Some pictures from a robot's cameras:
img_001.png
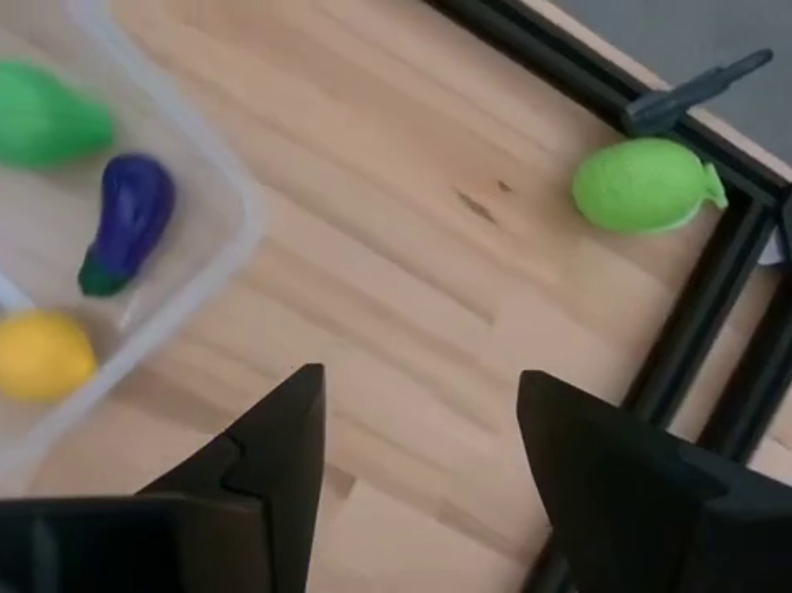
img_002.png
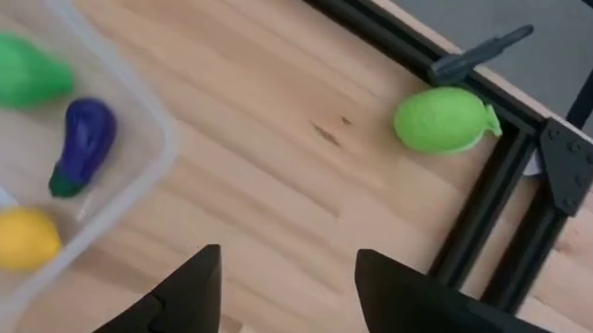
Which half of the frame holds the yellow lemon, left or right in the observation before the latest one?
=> Left
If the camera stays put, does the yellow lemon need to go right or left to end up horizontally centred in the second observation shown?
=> Right
